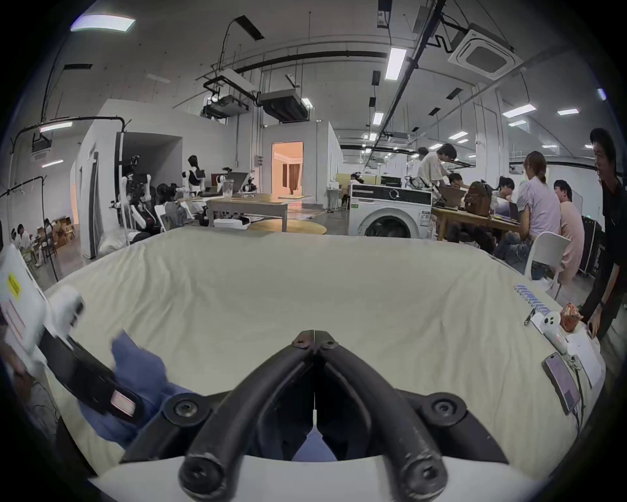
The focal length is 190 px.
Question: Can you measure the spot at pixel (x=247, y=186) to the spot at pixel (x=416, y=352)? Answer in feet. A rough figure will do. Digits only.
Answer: 13

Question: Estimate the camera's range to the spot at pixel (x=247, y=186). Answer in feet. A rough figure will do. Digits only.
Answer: 11

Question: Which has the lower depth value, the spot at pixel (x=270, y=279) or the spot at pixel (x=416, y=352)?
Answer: spot at pixel (x=416, y=352)

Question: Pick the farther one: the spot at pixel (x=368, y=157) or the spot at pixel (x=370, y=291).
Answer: spot at pixel (x=368, y=157)

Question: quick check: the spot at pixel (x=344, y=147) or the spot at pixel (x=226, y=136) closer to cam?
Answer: spot at pixel (x=226, y=136)

